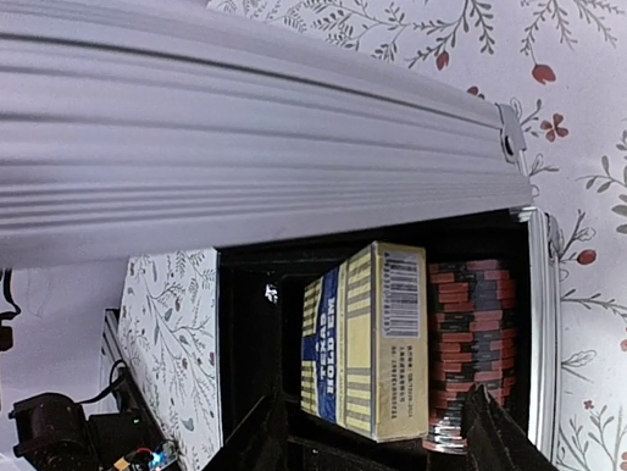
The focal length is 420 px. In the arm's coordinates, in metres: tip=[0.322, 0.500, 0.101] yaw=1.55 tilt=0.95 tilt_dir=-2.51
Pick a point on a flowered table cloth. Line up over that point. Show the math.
Flowered table cloth: pixel (604, 21)
Where the gripper would land: (463, 382)
Error right in the picture ≈ 0.065 m
Error up in the picture ≈ 0.138 m
Picture right, in the arm's axes = (cos(yaw), sin(yaw)) = (cos(1.55), sin(1.55)) = (0.021, 1.000)
Picture up, in the arm's axes = (-sin(yaw), cos(yaw)) = (-1.000, 0.021)
Move = error right × picture right + error up × picture up = 0.065 × (0.021, 1.000) + 0.138 × (-1.000, 0.021) = (-0.137, 0.068) m
Target = tip + move = (0.322, 0.500) + (-0.137, 0.068) = (0.185, 0.568) m
Distance to move = √((-0.137)² + 0.068²) = 0.153 m
Lined up to begin with (within 0.02 m)? 0.153 ≥ 0.02, so no
